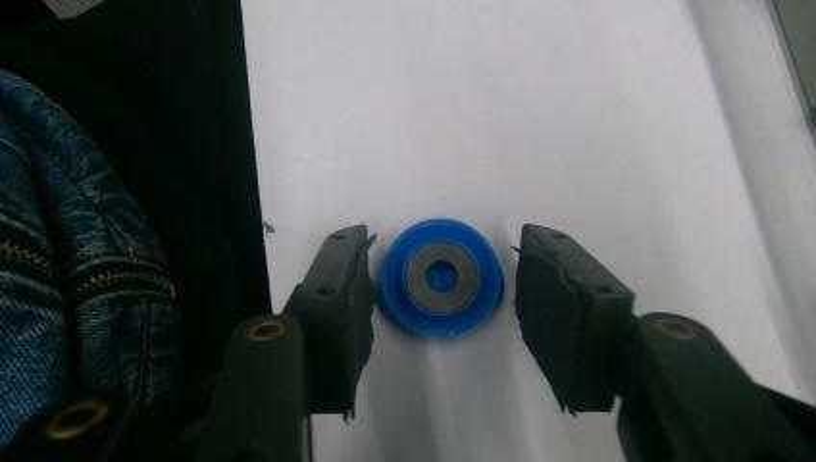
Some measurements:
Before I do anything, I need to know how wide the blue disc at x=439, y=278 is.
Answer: 1.2 inches
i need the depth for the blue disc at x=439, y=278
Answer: 4.1 inches
